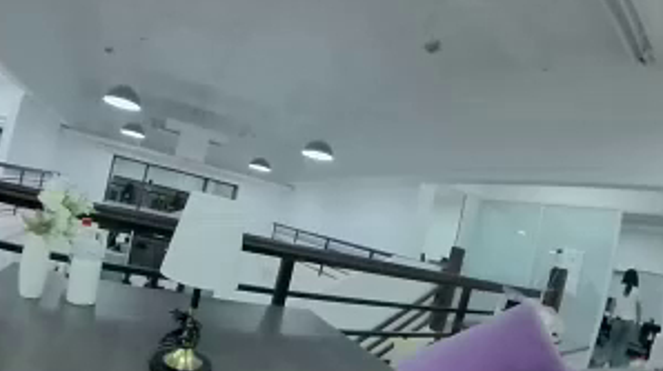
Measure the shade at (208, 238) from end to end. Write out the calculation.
True span ≈ 17.0 cm
Edges: (196, 288), (218, 199)
Span in pixels = √((218 - 196)² + (288 - 199)²) = 92 px
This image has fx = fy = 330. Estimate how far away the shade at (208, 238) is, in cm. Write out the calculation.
Distance = focal length × true span / span in pixels = 330 × 17.0 / 92 = 61.0 cm
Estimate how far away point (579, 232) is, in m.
4.159
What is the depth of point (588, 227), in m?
4.061
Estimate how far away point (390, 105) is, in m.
4.811
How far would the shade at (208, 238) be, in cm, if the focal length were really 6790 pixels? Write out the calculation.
Distance = focal length × true span / span in pixels = 6790 × 17.0 / 92 = 1254.7 cm
